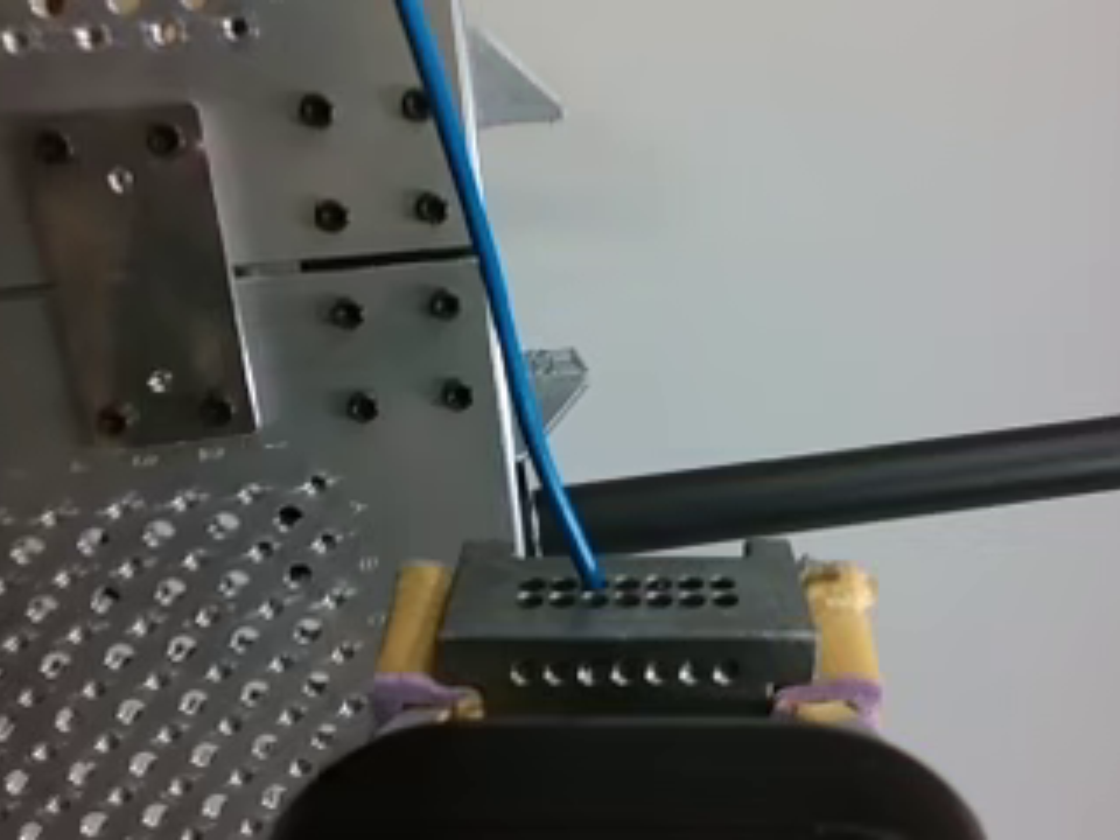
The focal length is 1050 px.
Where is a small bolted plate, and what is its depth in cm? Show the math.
Pixel: (110, 166)
Edges: (101, 112), (165, 442)
Size in pixels = sqrt((165 - 101)^2 + (442 - 112)^2) = 336 px
True size ≈ 9.7 cm
Distance = focal length * true size / size in pixels = 1050 * 9.7 / 336 = 30.3 cm
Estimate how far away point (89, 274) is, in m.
0.313
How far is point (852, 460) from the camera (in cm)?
40.6
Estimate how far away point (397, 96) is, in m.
0.318
